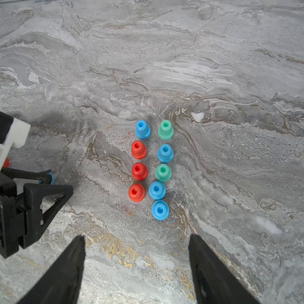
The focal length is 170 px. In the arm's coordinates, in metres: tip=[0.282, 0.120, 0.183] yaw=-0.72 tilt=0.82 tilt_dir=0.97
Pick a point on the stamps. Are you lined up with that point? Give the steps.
Stamps: pixel (139, 171)
Spot straight below the gripper: (153, 226)
Offset right in the picture ~ -0.017 m
Offset up in the picture ~ 0.071 m
Picture right, in the arm's axes = (cos(yaw), sin(yaw)) = (cos(-0.72), sin(-0.72)) = (0.752, -0.659)
Picture up, in the arm's axes = (-sin(yaw), cos(yaw)) = (0.659, 0.752)
Move = offset right * picture right + offset up * picture up = -0.017 * (0.752, -0.659) + 0.071 * (0.659, 0.752) = (0.034, 0.065) m
Target = tip + move = (0.282, 0.120) + (0.034, 0.065) = (0.316, 0.185) m
Distance to move = sqrt(0.034**2 + 0.065**2) = 0.073 m
Lined up (within 0.02 m)? 0.073 >= 0.02, so no
